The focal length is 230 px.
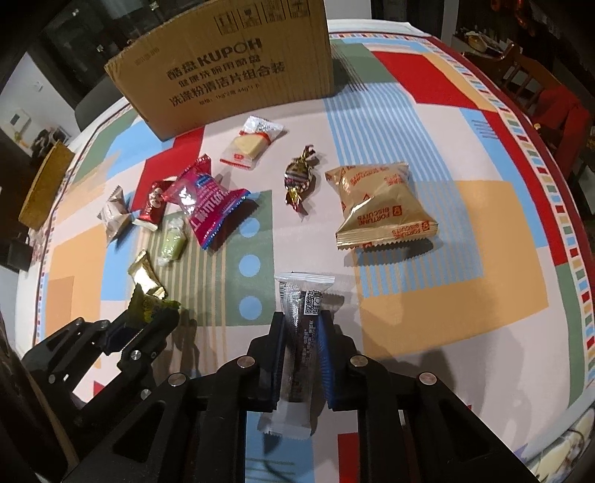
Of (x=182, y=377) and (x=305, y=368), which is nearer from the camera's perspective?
(x=182, y=377)

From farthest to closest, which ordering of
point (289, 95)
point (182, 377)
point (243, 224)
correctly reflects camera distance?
1. point (289, 95)
2. point (243, 224)
3. point (182, 377)

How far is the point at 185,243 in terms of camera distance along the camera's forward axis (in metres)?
0.182

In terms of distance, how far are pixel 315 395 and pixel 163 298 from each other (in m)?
0.142

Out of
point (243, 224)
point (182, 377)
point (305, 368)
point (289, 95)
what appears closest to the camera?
point (182, 377)

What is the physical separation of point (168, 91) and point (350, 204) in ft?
0.755

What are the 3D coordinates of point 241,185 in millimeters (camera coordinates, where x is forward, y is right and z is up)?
(190, -52, 61)

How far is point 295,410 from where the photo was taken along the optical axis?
10.7 cm

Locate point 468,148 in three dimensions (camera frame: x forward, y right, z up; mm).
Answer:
(167, 169, 108)

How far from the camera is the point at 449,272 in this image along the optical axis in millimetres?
139

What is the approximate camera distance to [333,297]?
0.487 ft

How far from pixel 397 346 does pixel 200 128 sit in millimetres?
303

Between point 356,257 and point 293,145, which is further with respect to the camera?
point 293,145

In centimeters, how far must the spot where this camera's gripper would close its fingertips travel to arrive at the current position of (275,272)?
4.4

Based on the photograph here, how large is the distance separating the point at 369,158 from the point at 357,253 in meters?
0.086

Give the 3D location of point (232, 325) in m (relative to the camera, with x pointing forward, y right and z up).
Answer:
(0.153, -0.049, -0.049)

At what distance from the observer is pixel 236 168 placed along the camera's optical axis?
0.651 feet

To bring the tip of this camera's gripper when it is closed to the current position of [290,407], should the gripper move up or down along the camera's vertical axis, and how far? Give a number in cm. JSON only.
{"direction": "down", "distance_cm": 4.8}

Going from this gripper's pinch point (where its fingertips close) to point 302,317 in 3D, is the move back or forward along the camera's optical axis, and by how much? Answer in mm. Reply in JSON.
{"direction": "back", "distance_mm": 19}

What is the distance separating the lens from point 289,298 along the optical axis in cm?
11.5

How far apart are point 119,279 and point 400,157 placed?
0.986ft

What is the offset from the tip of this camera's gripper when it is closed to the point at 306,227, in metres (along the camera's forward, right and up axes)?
(0.038, 0.003, 0.057)

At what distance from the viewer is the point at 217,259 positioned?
6.75 inches

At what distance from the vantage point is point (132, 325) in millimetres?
117

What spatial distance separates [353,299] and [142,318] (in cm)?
14.3

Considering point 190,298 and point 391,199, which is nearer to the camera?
point 391,199

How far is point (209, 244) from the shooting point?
177 millimetres
